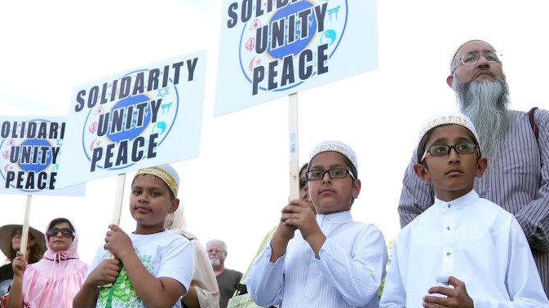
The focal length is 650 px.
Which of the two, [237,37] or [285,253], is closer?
[285,253]

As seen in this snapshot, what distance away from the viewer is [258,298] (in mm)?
3329

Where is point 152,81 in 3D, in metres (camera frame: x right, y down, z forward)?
(-0.89, -0.53, 4.70)

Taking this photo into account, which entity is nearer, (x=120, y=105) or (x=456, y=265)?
(x=456, y=265)

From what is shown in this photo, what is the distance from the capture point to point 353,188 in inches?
139

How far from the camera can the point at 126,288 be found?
3663 mm

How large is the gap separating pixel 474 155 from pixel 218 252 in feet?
19.0

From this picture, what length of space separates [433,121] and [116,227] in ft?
6.42

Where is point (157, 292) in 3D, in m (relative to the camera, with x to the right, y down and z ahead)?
(-0.64, 0.76, 3.56)

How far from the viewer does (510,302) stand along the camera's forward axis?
95.5 inches

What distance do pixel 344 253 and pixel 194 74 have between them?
2.03 m

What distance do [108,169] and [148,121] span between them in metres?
0.43

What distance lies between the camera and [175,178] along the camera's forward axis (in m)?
4.29

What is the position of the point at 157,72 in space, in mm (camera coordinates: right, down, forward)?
(-850, -591, 4701)

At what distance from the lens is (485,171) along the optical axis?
3.33 metres

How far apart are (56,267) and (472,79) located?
4.11m

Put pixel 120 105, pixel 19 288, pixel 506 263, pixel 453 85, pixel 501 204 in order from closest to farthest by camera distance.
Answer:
1. pixel 506 263
2. pixel 501 204
3. pixel 453 85
4. pixel 120 105
5. pixel 19 288

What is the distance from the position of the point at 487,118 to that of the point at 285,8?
141 centimetres

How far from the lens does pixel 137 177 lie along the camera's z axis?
13.6 feet

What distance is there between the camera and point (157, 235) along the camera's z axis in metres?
3.95

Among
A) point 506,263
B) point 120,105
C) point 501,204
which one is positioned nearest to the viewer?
point 506,263

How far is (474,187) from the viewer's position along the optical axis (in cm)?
338

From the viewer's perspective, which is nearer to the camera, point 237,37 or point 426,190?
point 426,190
